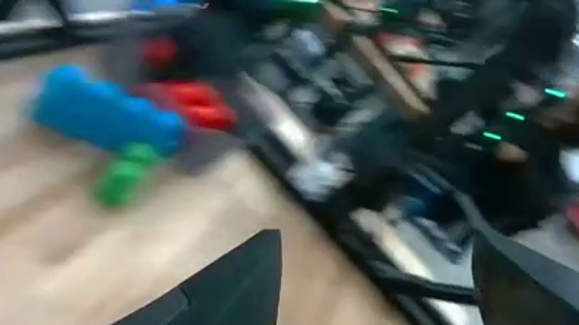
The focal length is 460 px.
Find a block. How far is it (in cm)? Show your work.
Position in the image: (103, 117)
Endpoints: (97, 145), (122, 90)
Size in the image = sqrt((122 - 97)^2 + (145 - 90)^2) = 60 px
Actual size ≈ 6.0 cm
Distance from the camera = focal length * actual size / size in the image = 460 * 6.0 / 60 = 46.0 cm
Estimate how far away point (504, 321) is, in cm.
9.0
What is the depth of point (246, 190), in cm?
59.7
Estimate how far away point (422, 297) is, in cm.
68.4
